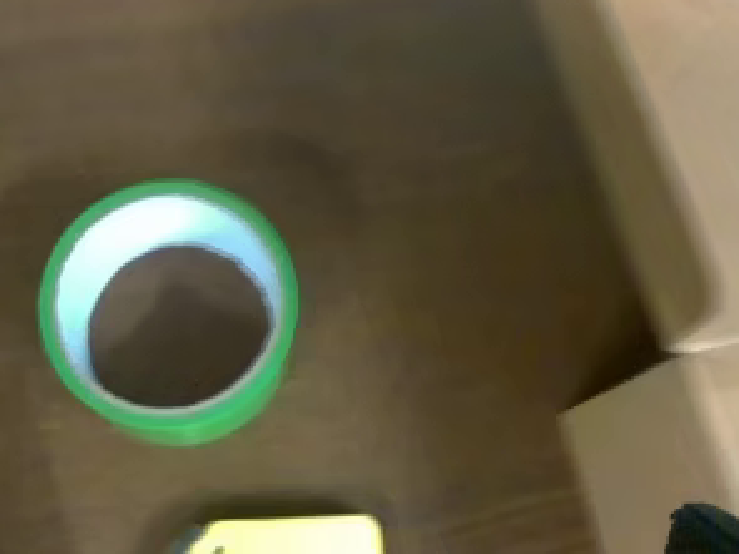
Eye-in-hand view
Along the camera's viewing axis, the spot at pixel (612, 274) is 355 millimeters out.
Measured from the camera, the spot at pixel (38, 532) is 296 millimeters away.
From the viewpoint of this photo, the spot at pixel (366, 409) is 325 millimeters away.
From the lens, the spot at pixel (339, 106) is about 365 millimeters away.
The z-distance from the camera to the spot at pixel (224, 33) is 370 millimeters.
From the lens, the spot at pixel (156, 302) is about 328 millimeters away.
